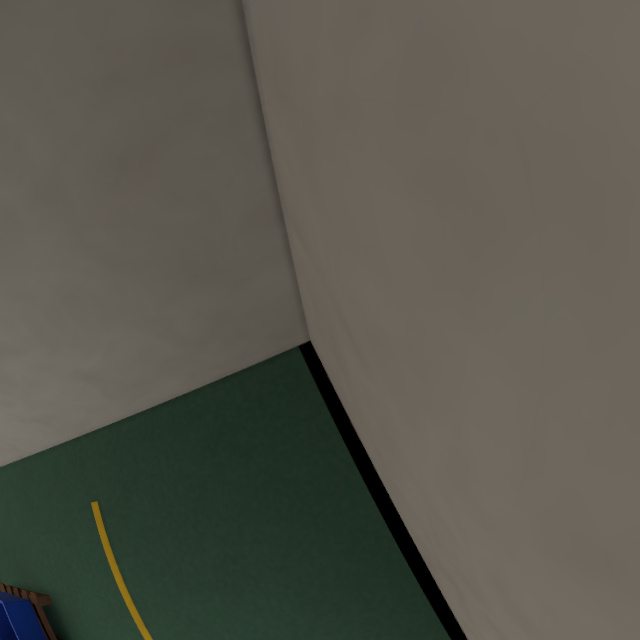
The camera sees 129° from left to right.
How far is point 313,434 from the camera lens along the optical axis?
1716 mm

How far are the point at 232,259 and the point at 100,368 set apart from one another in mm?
1022

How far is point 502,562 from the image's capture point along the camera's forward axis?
33.2cm

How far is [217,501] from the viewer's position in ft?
4.944

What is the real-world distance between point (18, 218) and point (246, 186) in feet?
2.728

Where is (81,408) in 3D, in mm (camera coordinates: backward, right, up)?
(-1437, -1683, -624)

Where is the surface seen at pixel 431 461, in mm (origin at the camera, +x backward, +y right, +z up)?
(-566, 258, -327)

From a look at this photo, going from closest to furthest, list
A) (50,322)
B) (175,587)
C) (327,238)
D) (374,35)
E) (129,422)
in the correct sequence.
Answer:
(374,35), (327,238), (50,322), (175,587), (129,422)

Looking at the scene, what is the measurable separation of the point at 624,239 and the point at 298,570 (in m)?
1.994

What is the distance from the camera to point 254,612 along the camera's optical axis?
42.92 inches

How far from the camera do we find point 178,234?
3.013 ft

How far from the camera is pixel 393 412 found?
72.3cm

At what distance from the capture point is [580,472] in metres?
0.160

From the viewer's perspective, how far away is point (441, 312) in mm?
334

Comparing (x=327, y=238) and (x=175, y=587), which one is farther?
(x=175, y=587)

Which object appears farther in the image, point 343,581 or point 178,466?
point 178,466

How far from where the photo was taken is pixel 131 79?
43.0cm

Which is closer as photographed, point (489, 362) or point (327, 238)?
point (489, 362)

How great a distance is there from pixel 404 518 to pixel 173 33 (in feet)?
7.305

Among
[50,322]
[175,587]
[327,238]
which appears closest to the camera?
[327,238]

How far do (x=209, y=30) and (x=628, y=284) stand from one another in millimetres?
920

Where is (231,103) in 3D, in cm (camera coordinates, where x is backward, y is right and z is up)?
(-62.9, -25.7, 62.8)

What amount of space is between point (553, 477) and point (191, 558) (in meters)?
2.110
